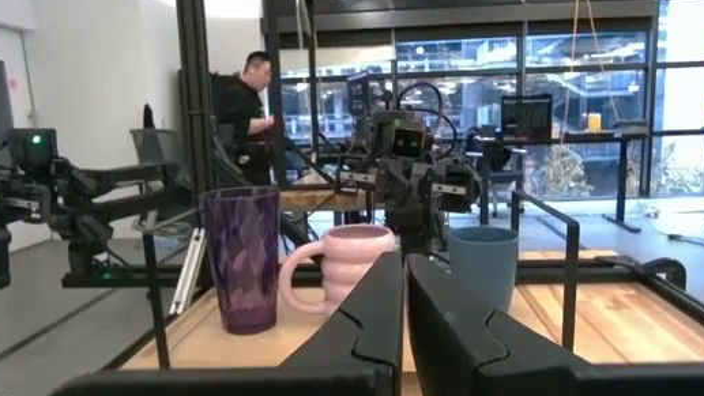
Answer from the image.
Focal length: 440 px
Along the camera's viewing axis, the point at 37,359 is 2.3 metres out.
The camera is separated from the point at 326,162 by 2.7 metres.
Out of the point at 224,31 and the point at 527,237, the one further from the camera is the point at 224,31.
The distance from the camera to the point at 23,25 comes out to 3.8 metres.
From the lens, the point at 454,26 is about 4.3 metres away.
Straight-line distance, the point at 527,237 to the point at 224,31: 3.4 metres.
